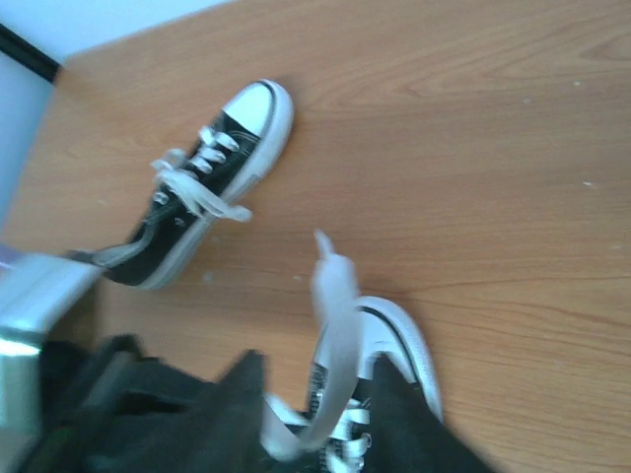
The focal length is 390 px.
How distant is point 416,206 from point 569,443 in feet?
0.611

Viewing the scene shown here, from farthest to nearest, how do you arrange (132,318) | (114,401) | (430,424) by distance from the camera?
(132,318), (114,401), (430,424)

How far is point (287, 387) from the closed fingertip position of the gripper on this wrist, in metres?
0.239

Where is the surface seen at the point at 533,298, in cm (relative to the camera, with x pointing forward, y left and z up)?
(26.1, -14.8, -4.2)

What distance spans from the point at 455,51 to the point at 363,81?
8.7cm

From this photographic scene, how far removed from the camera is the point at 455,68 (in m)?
0.340

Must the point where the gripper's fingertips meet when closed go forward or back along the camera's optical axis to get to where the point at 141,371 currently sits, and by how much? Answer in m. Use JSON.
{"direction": "forward", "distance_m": 0.069}

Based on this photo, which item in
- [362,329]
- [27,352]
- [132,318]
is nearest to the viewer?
[27,352]

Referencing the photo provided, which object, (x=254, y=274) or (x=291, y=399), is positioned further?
(x=254, y=274)

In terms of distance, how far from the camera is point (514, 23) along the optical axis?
12.97 inches

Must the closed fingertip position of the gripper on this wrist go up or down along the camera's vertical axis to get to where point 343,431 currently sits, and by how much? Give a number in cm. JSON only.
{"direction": "down", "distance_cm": 8.9}

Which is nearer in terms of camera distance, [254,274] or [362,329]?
[362,329]

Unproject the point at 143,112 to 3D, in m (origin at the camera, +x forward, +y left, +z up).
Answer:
(0.518, 0.233, 0.166)

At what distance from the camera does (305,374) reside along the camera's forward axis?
0.312 m

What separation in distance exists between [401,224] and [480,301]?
85 millimetres

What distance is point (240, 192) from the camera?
0.387 metres

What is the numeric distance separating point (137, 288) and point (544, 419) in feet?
1.273

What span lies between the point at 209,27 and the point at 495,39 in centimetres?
36.8

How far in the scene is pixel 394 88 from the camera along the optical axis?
0.360 metres

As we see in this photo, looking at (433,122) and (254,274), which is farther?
(254,274)

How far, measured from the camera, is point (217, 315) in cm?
36.5

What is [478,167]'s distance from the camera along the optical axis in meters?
0.304

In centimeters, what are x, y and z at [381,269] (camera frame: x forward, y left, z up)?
(31.3, -5.3, -2.7)

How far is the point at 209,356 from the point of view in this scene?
1.164 feet

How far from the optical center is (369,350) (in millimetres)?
260

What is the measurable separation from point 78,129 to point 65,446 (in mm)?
569

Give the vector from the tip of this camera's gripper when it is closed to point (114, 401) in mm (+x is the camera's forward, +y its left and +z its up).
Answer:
(54, 79, -31)
